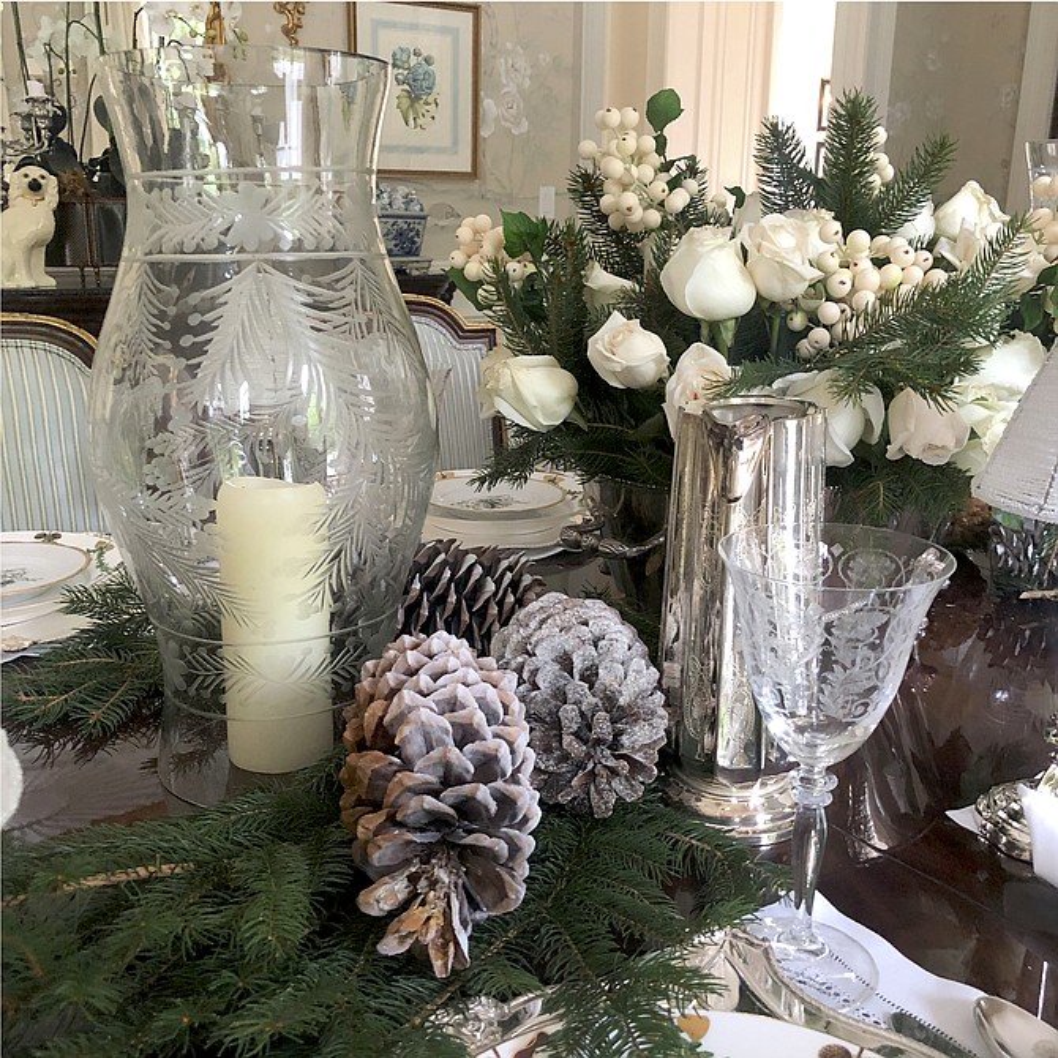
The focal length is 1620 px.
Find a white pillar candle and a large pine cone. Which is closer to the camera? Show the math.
White pillar candle: at (273, 622), depth ~ 79.8 cm
Large pine cone: at (439, 793), depth ~ 68.0 cm
Depths: 68.0 < 79.8
Answer: large pine cone
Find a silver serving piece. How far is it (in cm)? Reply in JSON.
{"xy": [700, 602], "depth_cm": 80.5}
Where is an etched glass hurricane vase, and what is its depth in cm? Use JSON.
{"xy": [255, 400], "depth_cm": 78.0}
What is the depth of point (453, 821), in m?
0.677
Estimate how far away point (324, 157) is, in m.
0.781
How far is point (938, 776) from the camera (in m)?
0.855
